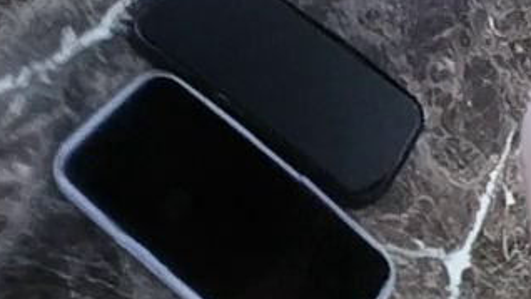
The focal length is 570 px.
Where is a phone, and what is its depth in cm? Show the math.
Position in the image: (172, 177)
Endpoints: (173, 290), (281, 161)
Apparent span = √((281 - 173)² + (290 - 161)²) = 168 px
Actual span ≈ 7.6 cm
Distance from the camera = focal length · actual span / apparent span = 570 · 7.6 / 168 = 25.8 cm
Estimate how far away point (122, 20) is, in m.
0.284
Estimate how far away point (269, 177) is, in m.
0.256
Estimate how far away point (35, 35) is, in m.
0.270
